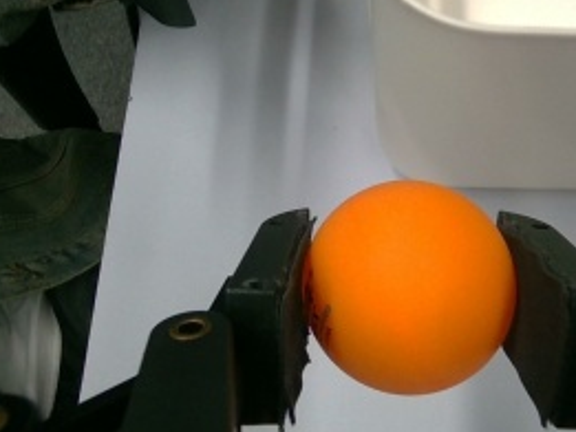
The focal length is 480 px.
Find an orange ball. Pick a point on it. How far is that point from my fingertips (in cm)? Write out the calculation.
Where the fingertips would meet: at (392, 239), depth ~ 11.2 cm
Orange ball: at (411, 300), depth ~ 6.6 cm
Forward = object depth - fingertip depth = 6.6 - 11.2 = -4.6 cm
Right of the fingertips ~ -0.1 cm
Down from the fingertips ~ 0.6 cm
Total distance = sqrt(forward**2 + right**2 + down**2) = sqrt((-4.6)**2 + (-0.1)**2 + 0.6**2) = 4.6 cm
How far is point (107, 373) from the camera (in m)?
0.246
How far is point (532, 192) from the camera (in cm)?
26.8
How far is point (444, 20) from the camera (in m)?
0.128
